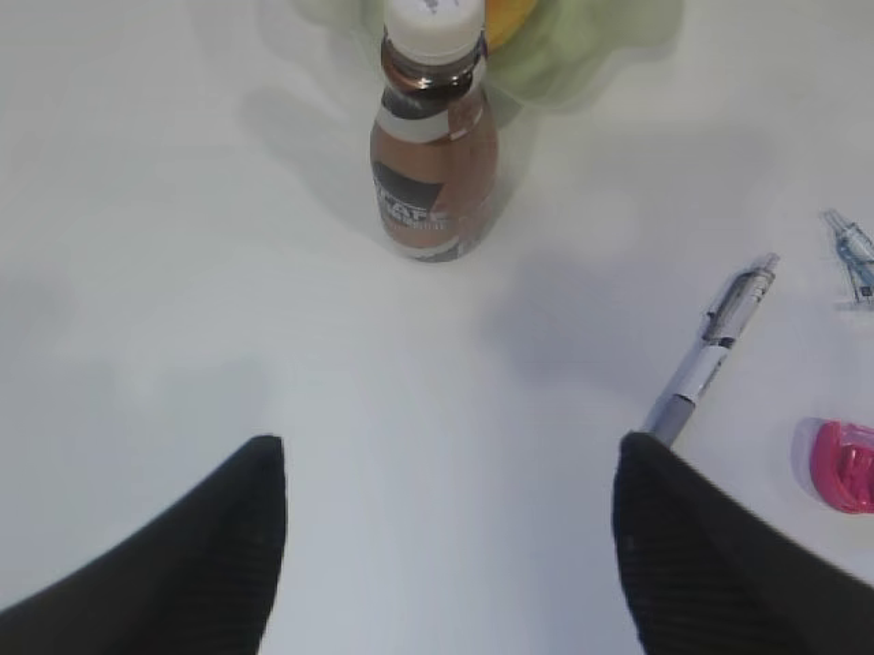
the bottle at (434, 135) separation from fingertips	0.17 m
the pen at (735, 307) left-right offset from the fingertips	right: 0.15 m
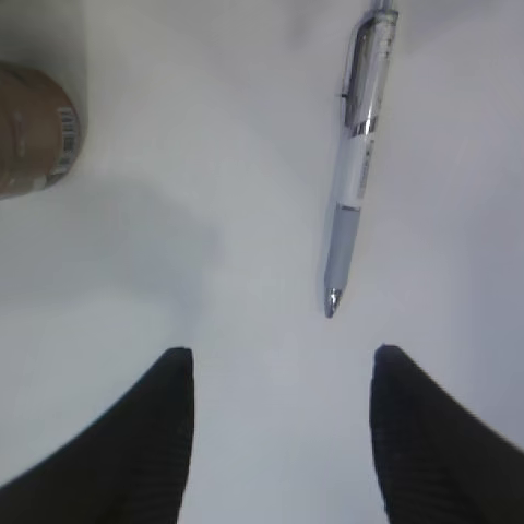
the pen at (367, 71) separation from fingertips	0.16 m
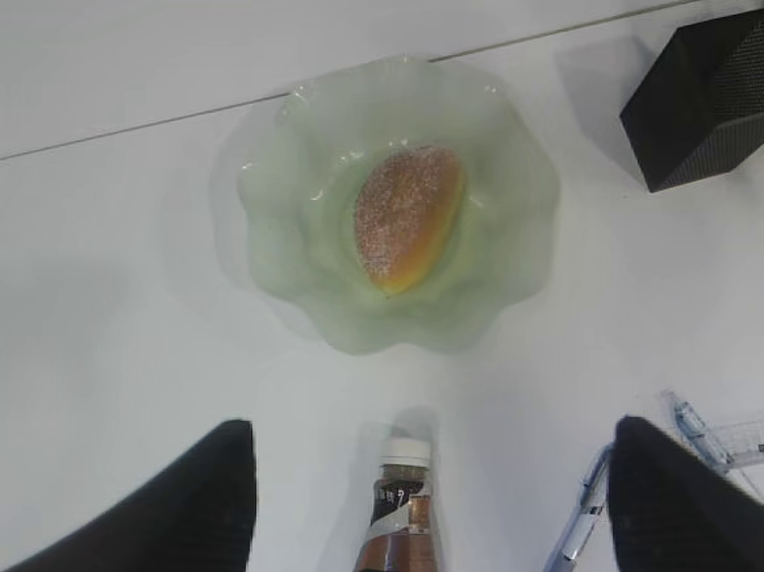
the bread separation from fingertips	0.32 m
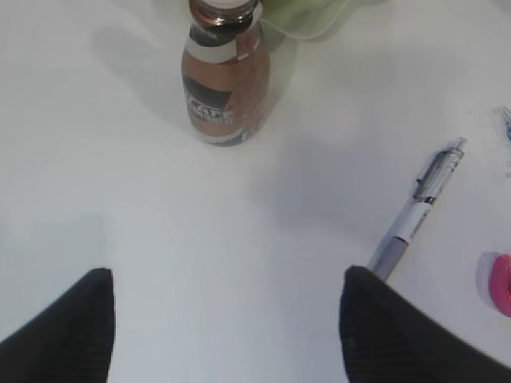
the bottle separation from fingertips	0.16 m
